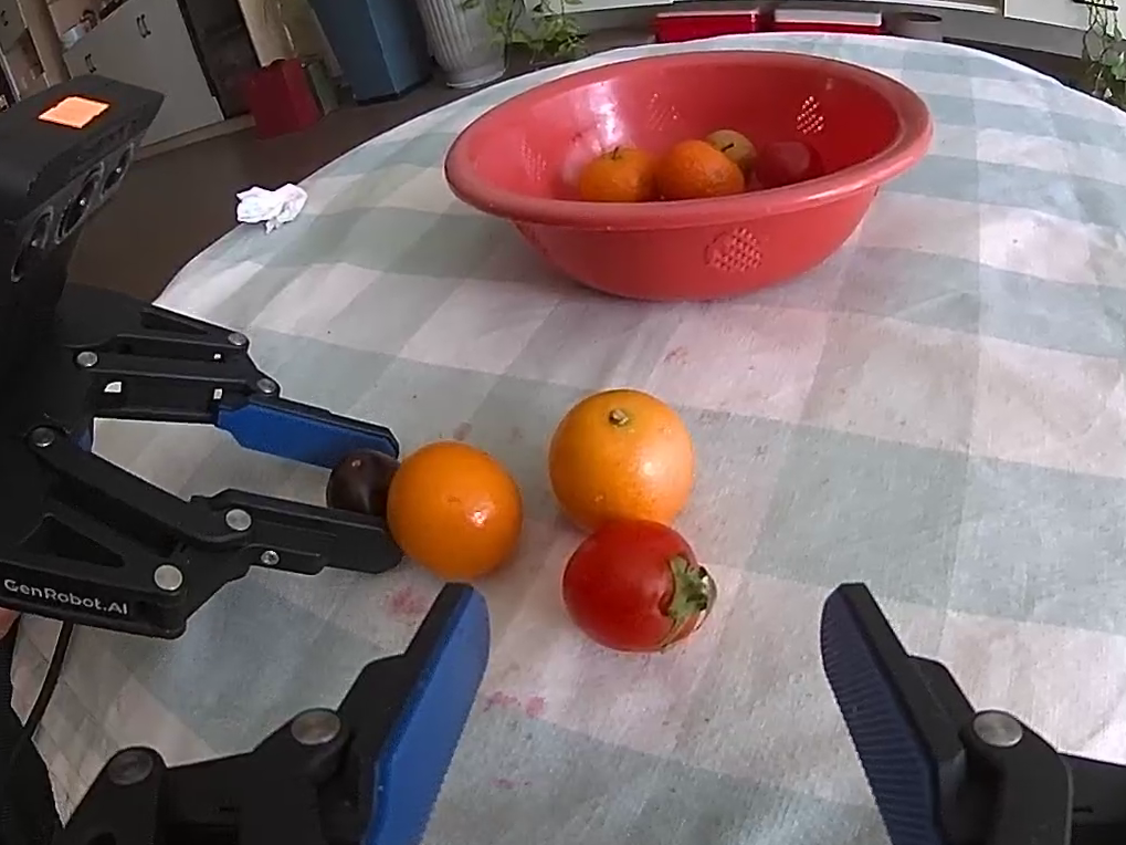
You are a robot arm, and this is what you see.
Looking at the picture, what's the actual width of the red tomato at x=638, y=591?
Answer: Approximately 3.2 cm.
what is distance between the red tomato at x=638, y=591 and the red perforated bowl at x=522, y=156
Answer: Roughly 22.2 cm.
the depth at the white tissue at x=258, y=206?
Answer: Around 36.8 cm.
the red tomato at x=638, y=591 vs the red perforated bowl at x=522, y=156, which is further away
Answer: The red perforated bowl is farther.
